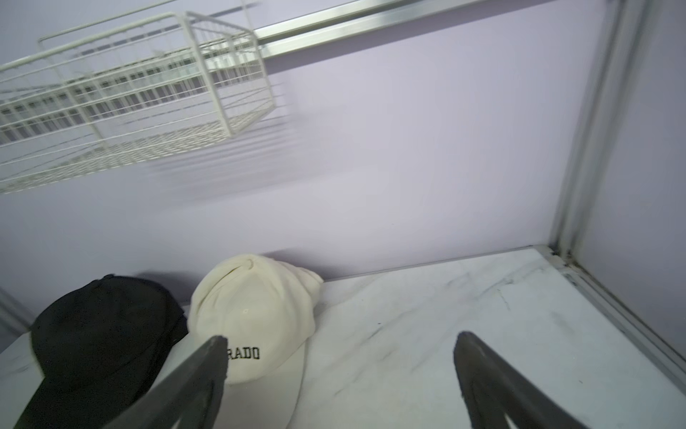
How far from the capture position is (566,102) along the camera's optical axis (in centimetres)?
35.0

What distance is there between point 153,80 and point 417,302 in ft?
1.61

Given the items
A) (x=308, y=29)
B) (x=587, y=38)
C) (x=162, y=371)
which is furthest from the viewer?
(x=162, y=371)

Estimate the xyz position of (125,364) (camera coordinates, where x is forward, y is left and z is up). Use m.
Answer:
(0.369, 0.328, -0.222)

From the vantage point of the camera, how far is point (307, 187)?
0.42 m

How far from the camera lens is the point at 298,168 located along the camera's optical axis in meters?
0.40

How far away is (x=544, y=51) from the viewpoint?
319 mm

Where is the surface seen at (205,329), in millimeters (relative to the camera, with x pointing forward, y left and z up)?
(349, 193, -162)

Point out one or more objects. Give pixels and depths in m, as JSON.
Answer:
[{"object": "cream cap", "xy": [255, 311], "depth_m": 0.330}]

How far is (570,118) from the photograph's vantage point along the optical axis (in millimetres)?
361

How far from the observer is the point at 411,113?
357 mm

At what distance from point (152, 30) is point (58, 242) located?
1.501ft

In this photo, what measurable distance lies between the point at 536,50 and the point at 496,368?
1.333 ft

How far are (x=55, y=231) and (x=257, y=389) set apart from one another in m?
0.50

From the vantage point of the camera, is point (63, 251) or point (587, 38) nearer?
point (587, 38)

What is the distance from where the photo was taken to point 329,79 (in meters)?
0.34

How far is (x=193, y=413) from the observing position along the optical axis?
0.08m
